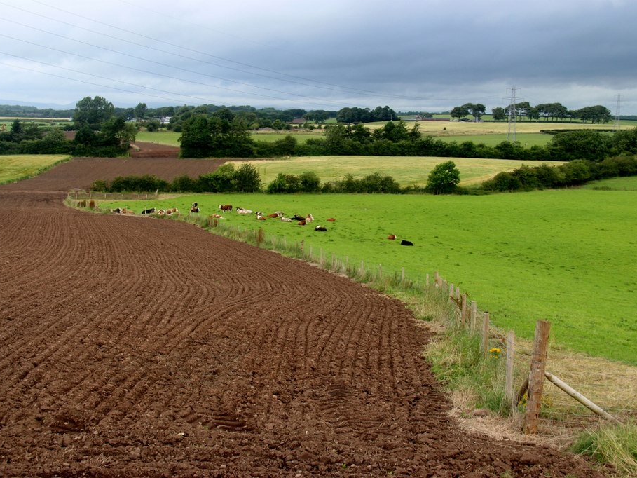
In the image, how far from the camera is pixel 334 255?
98.8 feet

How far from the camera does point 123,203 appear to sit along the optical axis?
61.9 meters

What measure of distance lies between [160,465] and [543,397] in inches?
267

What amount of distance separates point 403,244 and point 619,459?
33337 mm

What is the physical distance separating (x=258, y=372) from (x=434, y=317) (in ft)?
26.4

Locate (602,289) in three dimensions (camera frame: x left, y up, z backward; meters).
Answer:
(-13.97, -2.50, -29.60)

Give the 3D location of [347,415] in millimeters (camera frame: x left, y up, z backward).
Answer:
(-504, -3011, -10323)

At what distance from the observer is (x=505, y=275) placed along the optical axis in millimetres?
31788

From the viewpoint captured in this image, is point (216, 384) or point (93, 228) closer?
point (216, 384)

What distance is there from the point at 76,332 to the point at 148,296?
17.2 ft

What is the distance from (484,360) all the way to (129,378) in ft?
24.2

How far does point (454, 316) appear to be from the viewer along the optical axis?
58.8ft

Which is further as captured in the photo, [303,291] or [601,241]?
[601,241]

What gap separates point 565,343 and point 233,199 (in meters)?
51.3

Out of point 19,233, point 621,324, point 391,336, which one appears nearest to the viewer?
point 391,336

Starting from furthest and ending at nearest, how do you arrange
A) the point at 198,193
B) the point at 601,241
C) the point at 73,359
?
the point at 198,193
the point at 601,241
the point at 73,359

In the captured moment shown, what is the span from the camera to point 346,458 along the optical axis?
8324 mm

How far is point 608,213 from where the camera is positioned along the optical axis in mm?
57508

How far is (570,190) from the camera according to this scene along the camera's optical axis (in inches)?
3024

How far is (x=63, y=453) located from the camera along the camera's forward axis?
814cm

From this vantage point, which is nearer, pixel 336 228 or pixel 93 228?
pixel 93 228

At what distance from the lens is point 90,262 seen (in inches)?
1053

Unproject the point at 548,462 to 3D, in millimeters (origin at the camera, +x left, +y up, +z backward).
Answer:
(-3089, -3009, -8088)
